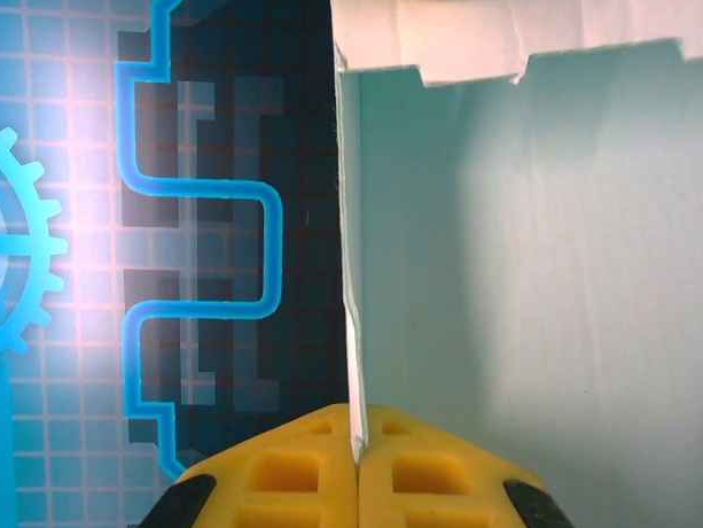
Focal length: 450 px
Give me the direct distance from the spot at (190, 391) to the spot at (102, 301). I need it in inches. 4.8 in
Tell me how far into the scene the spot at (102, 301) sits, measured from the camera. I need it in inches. 16.8 in
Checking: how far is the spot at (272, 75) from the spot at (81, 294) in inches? 10.8 in
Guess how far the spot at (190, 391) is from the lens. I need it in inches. 17.4 in
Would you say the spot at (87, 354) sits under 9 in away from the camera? Nope
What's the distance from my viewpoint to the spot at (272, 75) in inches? 16.2 in
